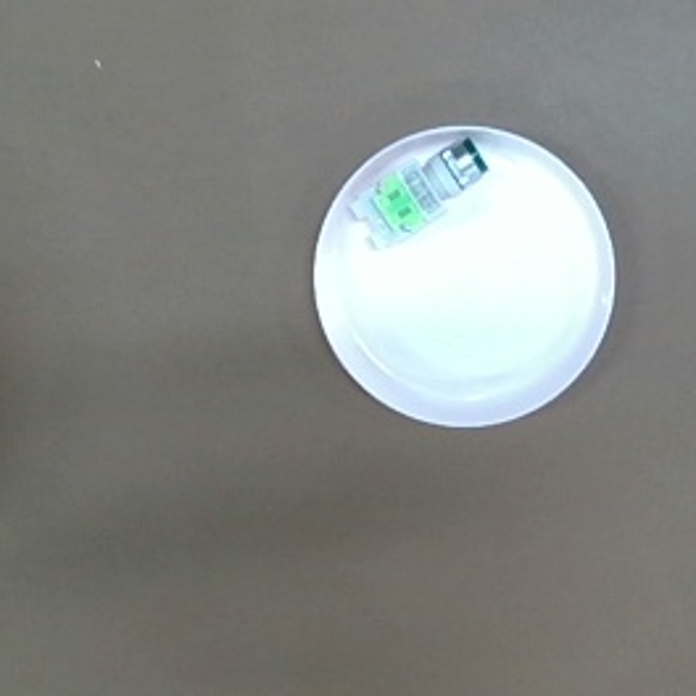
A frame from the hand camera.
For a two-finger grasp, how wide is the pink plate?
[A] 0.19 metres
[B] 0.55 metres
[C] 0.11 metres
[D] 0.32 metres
[A]
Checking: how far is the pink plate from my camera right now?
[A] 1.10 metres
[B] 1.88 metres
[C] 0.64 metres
[C]
